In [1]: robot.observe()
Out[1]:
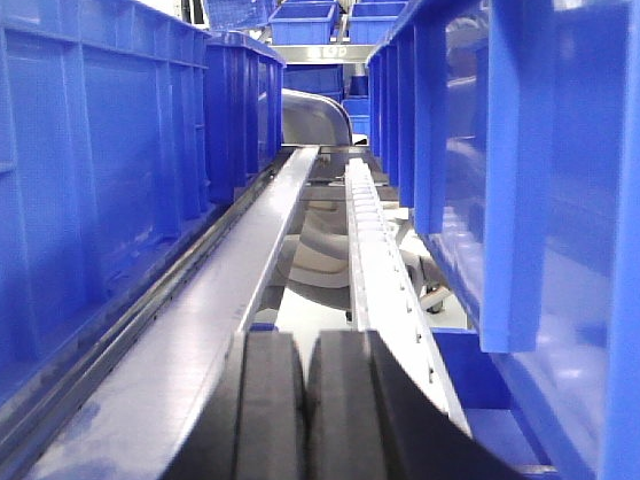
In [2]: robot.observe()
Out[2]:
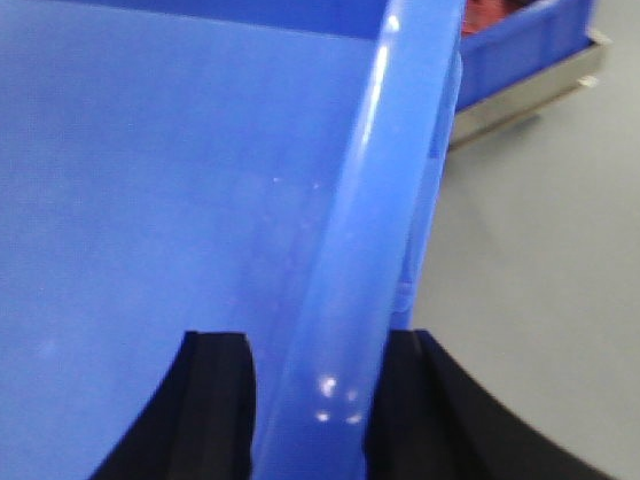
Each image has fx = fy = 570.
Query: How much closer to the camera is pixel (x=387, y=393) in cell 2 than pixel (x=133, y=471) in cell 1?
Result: 97 mm.
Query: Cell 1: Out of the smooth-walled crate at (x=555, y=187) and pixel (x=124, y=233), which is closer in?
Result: The smooth-walled crate at (x=555, y=187).
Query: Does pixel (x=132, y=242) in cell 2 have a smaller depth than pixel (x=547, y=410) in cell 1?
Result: No.
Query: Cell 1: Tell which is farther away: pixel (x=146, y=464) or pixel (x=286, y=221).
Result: Pixel (x=286, y=221).
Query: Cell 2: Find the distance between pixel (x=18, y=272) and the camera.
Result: About 290 mm.
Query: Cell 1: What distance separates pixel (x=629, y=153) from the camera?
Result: About 116 mm.
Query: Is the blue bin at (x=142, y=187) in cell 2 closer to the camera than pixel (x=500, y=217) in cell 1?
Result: No.
